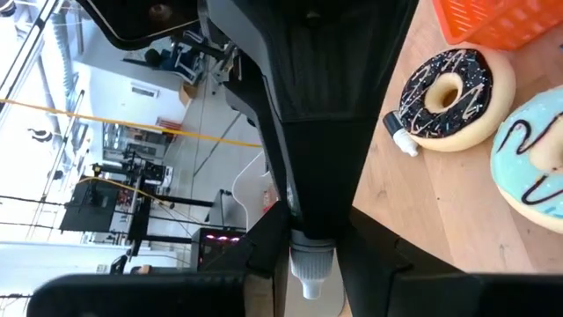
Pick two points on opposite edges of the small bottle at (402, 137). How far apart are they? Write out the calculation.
Physical size ≈ 4.7 cm
Endpoints: (388, 114), (414, 156)
Size in the image = sqrt((414 - 388)^2 + (156 - 114)^2) = 49 px
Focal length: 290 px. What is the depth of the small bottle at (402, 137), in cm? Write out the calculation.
Distance = focal length * physical size / size in the image = 290 * 4.7 / 49 = 27.8 cm
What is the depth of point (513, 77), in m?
0.186
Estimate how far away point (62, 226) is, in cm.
218.5
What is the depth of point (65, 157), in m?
4.409
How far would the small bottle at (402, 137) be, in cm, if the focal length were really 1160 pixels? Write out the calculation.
Distance = focal length * physical size / size in the image = 1160 * 4.7 / 49 = 111.3 cm
